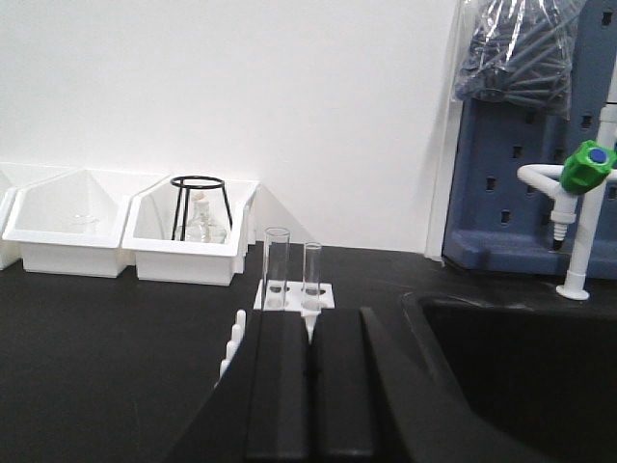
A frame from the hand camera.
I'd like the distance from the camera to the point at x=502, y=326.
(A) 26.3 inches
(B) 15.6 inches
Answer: A
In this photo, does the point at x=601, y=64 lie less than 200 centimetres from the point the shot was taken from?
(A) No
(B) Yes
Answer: B
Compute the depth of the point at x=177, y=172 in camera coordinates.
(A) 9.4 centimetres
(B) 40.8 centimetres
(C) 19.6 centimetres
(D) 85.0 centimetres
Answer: D
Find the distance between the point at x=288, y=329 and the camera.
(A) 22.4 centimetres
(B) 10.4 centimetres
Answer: B
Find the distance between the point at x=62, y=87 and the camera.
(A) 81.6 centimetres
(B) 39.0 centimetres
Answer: A
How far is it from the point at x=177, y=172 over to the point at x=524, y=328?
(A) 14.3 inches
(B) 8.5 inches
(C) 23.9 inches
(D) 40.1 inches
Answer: C
